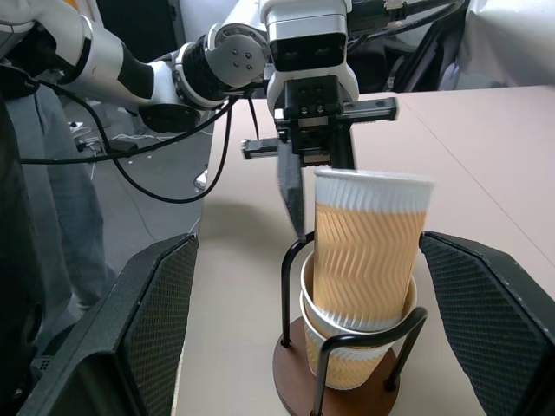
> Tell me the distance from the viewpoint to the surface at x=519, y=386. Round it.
The camera is 0.06 m from the surface at x=519, y=386.
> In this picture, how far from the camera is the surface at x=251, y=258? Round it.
0.37 m from the camera.
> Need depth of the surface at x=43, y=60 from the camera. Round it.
The camera is 0.29 m from the surface at x=43, y=60.
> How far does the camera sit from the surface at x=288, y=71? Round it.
Somewhere near 0.21 m.
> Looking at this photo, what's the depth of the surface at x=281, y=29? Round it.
0.19 m.
